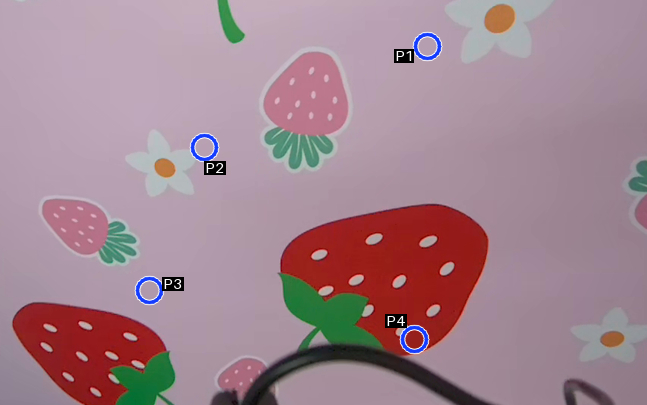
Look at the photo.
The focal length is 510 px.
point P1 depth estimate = 35.6 centimeters
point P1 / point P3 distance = 34.1 centimeters
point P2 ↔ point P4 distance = 26.7 centimeters
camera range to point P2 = 40.8 centimeters
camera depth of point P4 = 52.1 centimeters
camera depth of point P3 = 50.3 centimeters
